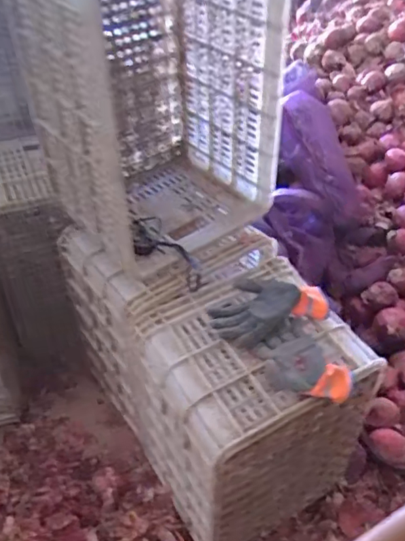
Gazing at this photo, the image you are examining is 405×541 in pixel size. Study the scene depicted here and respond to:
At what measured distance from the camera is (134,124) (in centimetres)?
119.0

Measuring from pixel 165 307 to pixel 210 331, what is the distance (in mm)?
99

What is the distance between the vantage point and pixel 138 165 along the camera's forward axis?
4.113 feet

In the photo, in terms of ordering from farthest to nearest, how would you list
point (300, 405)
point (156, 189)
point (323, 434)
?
point (156, 189) → point (323, 434) → point (300, 405)

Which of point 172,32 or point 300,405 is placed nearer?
point 300,405

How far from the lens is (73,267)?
3.918ft

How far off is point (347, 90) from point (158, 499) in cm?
141.3

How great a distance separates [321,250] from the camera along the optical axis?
59.68 inches

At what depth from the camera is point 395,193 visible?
1.60m

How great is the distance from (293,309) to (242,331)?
99 millimetres

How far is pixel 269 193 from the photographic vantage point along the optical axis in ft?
3.65

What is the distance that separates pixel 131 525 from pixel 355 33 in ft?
5.67

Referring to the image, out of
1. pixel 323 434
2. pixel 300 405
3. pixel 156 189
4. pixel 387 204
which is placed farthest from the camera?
pixel 387 204

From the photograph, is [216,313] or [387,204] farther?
[387,204]

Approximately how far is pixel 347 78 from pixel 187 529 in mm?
1497

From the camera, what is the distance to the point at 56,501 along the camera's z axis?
120.6 centimetres

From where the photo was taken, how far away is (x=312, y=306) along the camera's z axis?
954mm

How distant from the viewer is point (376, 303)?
58.95 inches

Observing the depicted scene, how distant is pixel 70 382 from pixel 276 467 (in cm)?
75.8

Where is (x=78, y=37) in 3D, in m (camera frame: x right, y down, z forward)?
(-0.202, -0.380, 0.885)

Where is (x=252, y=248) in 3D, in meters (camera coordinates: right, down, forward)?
(0.102, -0.046, 1.110)

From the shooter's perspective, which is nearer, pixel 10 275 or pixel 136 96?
pixel 136 96

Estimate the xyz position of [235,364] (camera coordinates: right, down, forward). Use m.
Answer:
(0.055, 0.155, 0.907)
